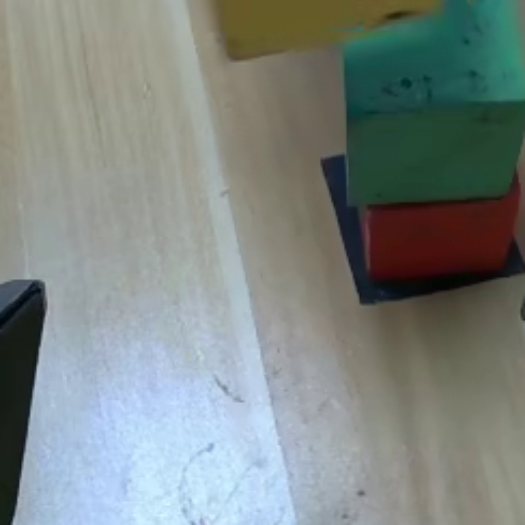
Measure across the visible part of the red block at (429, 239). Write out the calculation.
Physical size ~ 3.9 cm
Edge pixels: (365, 252), (515, 222)
Apparent size = sqrt((515 - 365)**2 + (252 - 222)**2) = 153 px
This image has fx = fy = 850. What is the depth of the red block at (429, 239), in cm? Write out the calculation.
Distance from the camera = focal length * physical size / apparent size = 850 * 3.9 / 153 = 21.7 cm
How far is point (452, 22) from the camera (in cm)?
18.6
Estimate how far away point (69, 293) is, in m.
0.26
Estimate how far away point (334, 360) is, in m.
0.24
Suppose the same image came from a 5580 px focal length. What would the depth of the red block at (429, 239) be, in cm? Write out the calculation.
Distance from the camera = focal length * physical size / apparent size = 5580 * 3.9 / 153 = 142.2 cm
